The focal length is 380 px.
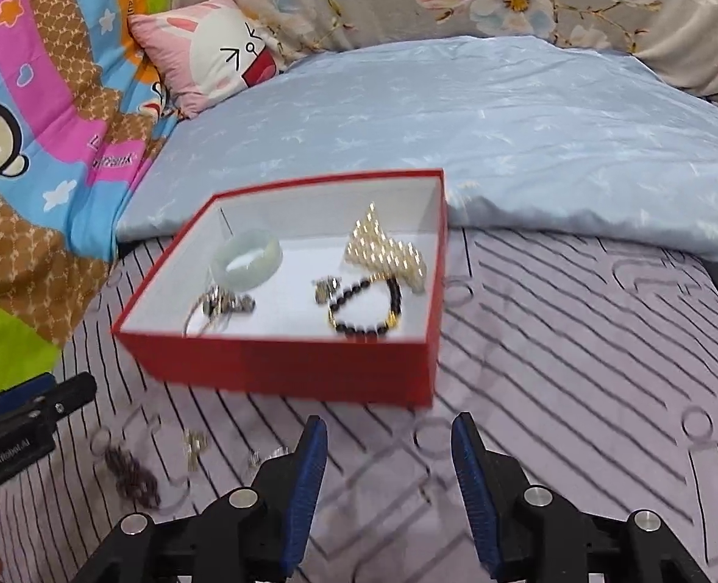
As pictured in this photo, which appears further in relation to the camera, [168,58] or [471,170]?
[168,58]

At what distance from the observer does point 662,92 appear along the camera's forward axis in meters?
0.579

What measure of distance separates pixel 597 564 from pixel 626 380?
7.36 inches

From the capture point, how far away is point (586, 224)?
287 millimetres

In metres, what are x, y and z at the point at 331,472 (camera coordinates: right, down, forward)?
(-0.017, 0.102, 0.198)

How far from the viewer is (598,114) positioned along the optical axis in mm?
453

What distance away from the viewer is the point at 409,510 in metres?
0.174

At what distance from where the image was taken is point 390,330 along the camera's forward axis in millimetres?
264

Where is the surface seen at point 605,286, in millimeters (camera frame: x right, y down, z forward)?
(194, -9, 254)

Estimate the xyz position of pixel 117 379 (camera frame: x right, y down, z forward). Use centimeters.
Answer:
(-21.9, 7.2, 28.4)

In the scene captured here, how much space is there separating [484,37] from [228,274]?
94.7 cm

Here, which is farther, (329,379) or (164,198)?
(164,198)

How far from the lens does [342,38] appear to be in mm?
905

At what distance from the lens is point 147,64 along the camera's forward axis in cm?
73.0

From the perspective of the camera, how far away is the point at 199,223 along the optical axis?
0.338 metres

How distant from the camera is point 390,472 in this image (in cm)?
19.1

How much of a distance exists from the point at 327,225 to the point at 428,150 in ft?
0.480

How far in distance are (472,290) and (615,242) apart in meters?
0.157

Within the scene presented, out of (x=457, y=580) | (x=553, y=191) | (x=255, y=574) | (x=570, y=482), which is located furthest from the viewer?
(x=553, y=191)

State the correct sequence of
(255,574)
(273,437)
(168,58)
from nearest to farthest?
(255,574) → (273,437) → (168,58)

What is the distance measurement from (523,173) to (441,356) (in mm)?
212

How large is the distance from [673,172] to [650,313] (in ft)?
0.794
